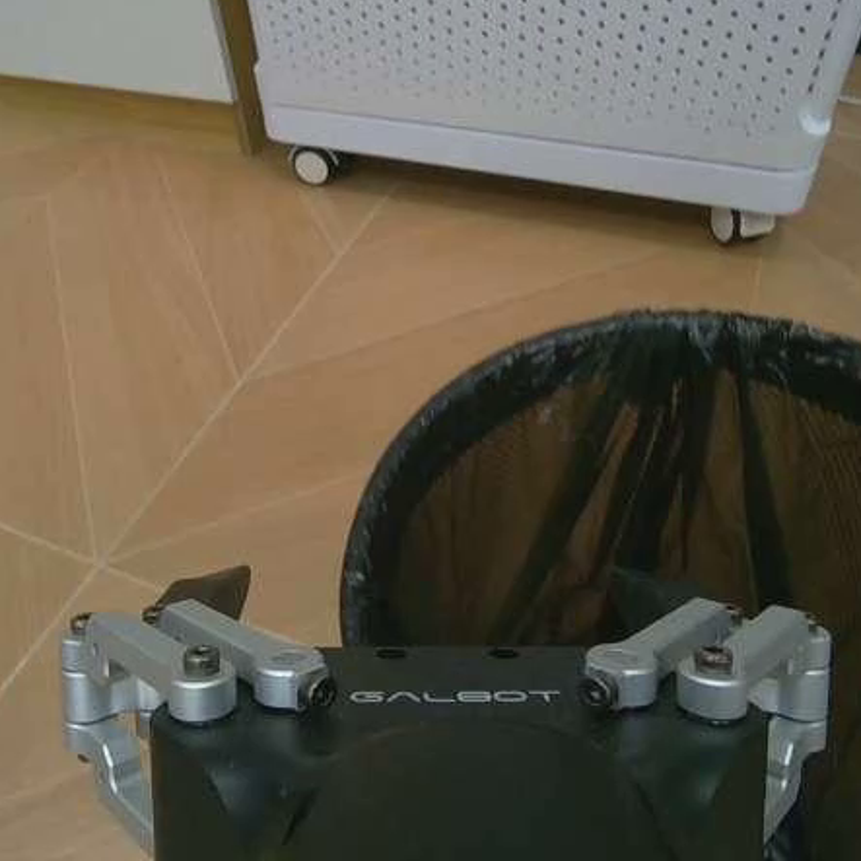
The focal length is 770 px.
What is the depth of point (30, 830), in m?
0.436
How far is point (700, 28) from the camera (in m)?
0.614
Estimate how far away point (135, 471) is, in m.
0.618
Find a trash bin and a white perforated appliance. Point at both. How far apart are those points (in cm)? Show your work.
Trash bin: pixel (753, 461), depth ≈ 32.6 cm
White perforated appliance: pixel (663, 63), depth ≈ 64.4 cm
Difference in the image plane ≈ 32.3 cm
Depth difference = 64.4 − 32.6 = 31.8 cm
Distance = √(difference in the image plane² + depth difference²) = √(32.3² + 31.8²) = 45.3 cm
